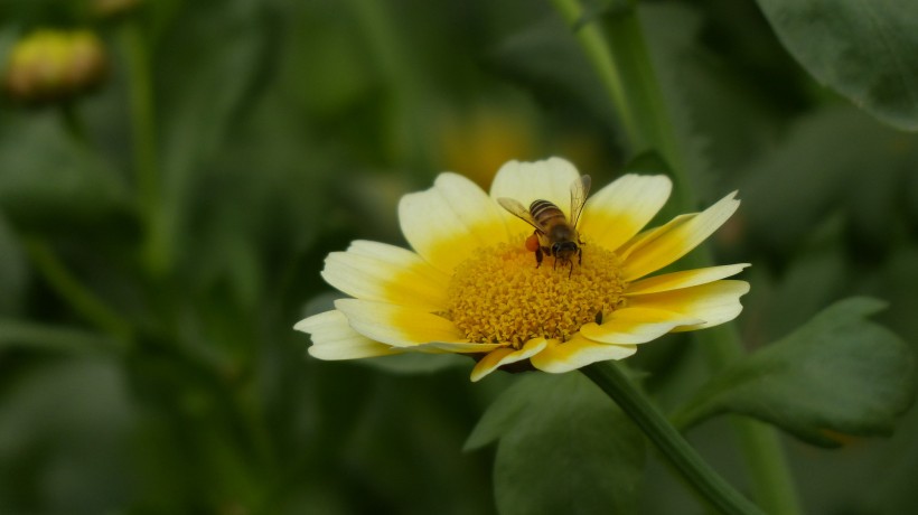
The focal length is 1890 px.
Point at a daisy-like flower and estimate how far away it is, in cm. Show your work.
Pixel: (509, 286)
Edge pixels: (294, 326), (745, 265)
Span in pixels = √((745 - 294)² + (326 - 265)²) = 455 px
Real span ≈ 6.0 cm
Depth = focal length · real span / span in pixels = 1890 · 6.0 / 455 = 24.9 cm
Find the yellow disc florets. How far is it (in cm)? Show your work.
Pixel: (532, 295)
Edge pixels: (449, 301), (624, 286)
Span in pixels = √((624 - 449)² + (301 - 286)²) = 176 px
Real span ≈ 2.3 cm
Depth = focal length · real span / span in pixels = 1890 · 2.3 / 176 = 24.7 cm
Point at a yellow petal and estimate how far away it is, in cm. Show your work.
Pixel: (397, 324)
Edge pixels: (335, 307), (467, 340)
Span in pixels = √((467 - 335)² + (340 - 307)²) = 136 px
Real span ≈ 1.7 cm
Depth = focal length · real span / span in pixels = 1890 · 1.7 / 136 = 23.6 cm
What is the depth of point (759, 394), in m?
0.249
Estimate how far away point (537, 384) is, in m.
0.257
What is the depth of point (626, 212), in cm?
26.5
